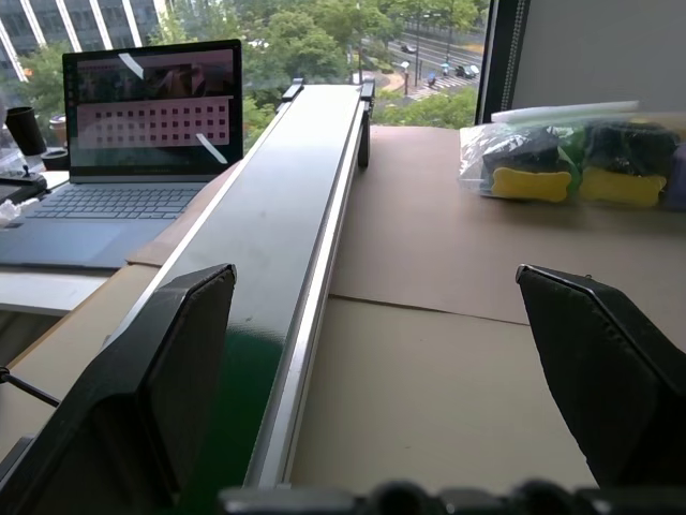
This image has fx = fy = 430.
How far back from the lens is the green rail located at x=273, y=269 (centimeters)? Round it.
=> The camera is 23 cm from the green rail located at x=273, y=269.
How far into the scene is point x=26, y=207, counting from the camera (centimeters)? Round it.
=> The depth is 61 cm.
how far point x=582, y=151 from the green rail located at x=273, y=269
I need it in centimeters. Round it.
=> About 32 cm apart.
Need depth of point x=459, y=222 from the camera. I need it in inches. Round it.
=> The depth is 16 in.
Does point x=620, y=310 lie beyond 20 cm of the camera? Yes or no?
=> No
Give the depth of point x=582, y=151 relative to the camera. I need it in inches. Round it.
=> I'd estimate 15 in.
